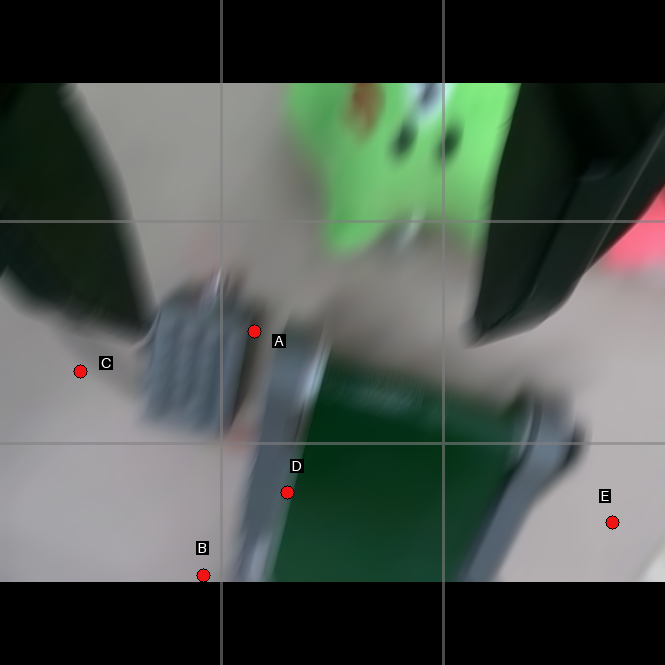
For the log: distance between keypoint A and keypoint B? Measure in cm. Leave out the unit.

17.1

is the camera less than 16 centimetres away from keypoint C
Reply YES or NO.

NO

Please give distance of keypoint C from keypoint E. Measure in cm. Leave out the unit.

30.1

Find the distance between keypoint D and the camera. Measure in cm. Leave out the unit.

21.1

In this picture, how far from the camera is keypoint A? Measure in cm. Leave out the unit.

25.5

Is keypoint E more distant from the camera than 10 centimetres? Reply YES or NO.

YES

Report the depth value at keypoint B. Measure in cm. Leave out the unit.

32.0

